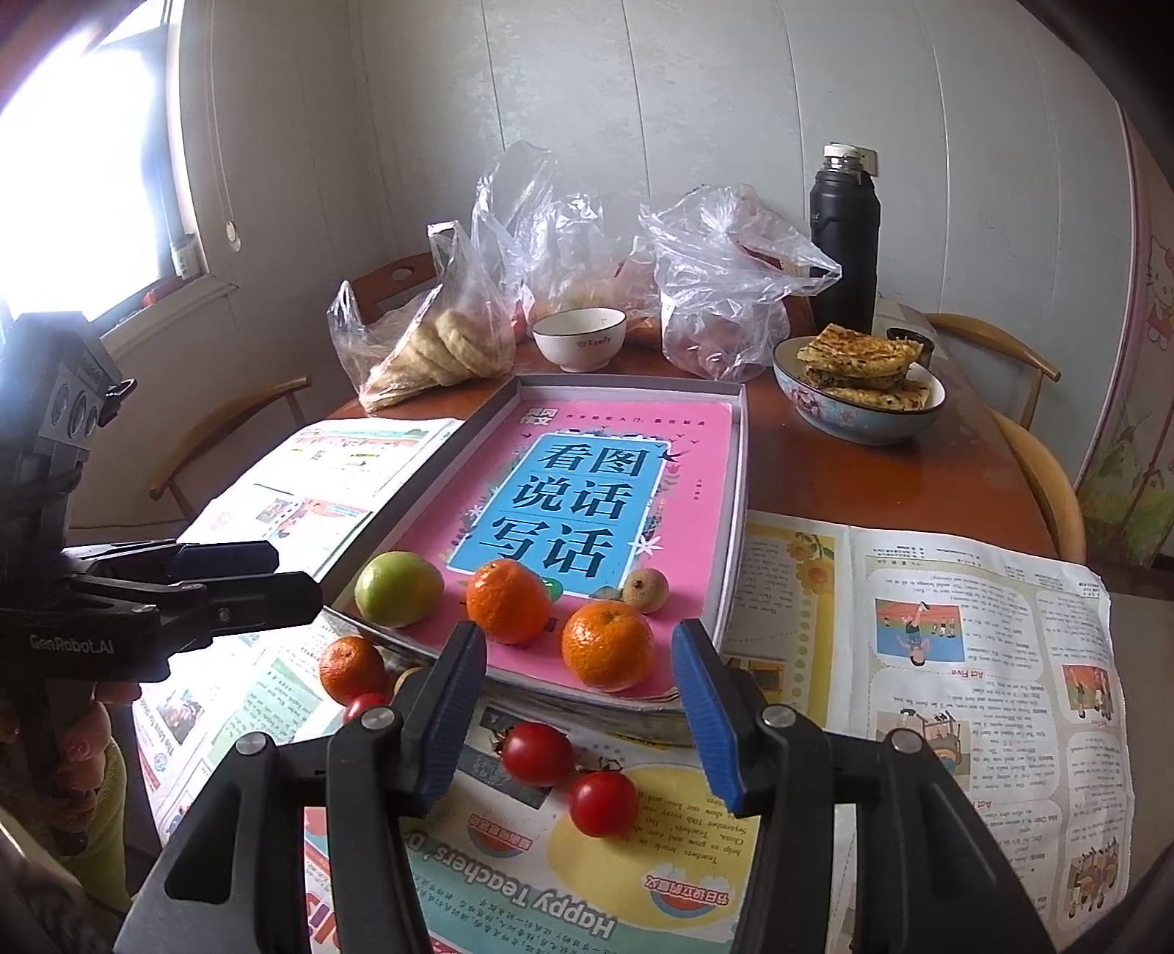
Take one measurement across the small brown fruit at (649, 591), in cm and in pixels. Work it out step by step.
Real size: about 2.3 cm
Edges: (627, 577), (665, 601)
Size in pixels = sqrt((665 - 627)^2 + (601 - 577)^2) = 45 px
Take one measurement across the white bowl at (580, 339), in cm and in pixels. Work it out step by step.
Real size: about 10.1 cm
Edges: (537, 344), (624, 336)
Size in pixels = sqrt((624 - 537)^2 + (344 - 336)^2) = 87 px
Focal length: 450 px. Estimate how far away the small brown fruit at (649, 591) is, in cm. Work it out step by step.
Distance = focal length * real size / size in pixels = 450 * 2.3 / 45 = 23.0 cm
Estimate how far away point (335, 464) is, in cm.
43.7
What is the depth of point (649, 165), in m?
0.877
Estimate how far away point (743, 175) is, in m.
0.813
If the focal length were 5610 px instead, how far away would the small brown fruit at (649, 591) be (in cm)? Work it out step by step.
Distance = focal length * real size / size in pixels = 5610 * 2.3 / 45 = 286.7 cm
